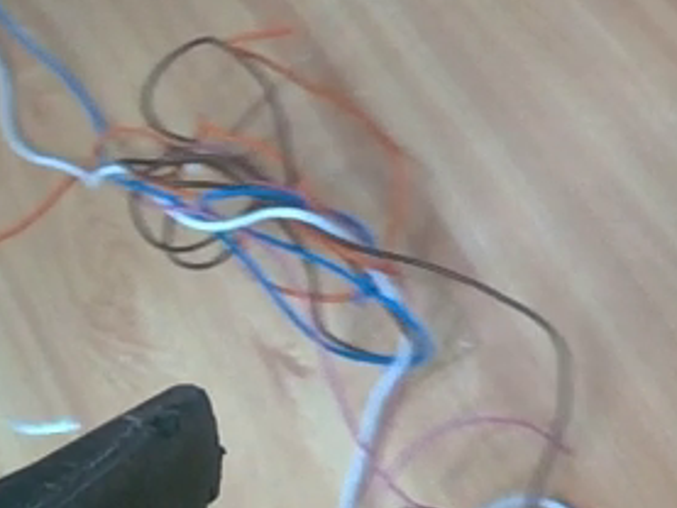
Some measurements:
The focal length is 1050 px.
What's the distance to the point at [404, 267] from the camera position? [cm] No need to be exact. About 31 centimeters from the camera.
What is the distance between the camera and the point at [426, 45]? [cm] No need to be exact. It's about 32 centimeters away.
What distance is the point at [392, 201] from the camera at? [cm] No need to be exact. Depth: 32 centimeters.
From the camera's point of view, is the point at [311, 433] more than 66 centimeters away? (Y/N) N
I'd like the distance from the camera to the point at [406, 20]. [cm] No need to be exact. That's 32 centimeters.
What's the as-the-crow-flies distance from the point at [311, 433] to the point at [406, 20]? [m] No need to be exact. Approximately 0.13 meters.
